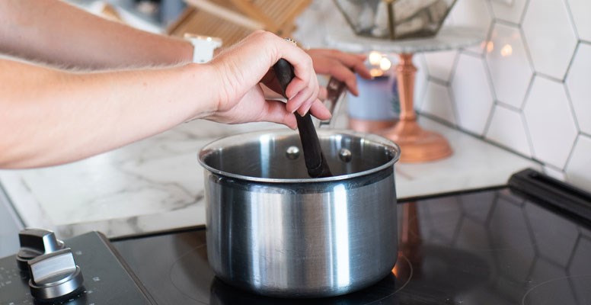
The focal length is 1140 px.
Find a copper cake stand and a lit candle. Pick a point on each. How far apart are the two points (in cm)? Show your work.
Copper cake stand: at (406, 77), depth: about 146.3 cm
Lit candle: at (375, 92), depth: about 158.6 cm
Offset in the image plane: about 3.4 cm
Depth offset = 158.6 - 146.3 = 12.3 cm
Distance = sqrt(offset in the image plane^2 + depth offset^2) = sqrt(3.4^2 + 12.3^2) = 12.8 cm
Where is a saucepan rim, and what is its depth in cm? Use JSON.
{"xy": [292, 133], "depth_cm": 120.0}
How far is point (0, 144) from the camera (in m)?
0.89
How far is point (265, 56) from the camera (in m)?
1.00
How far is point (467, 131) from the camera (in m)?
1.57
